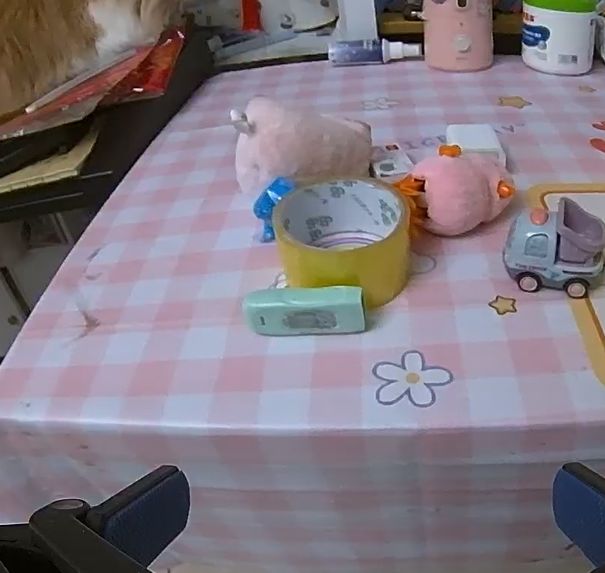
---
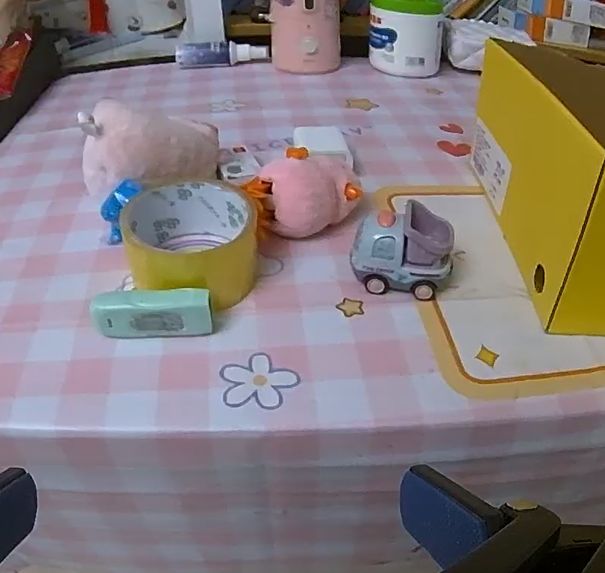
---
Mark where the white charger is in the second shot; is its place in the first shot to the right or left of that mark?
right
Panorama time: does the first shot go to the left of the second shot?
yes
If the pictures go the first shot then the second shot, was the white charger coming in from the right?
yes
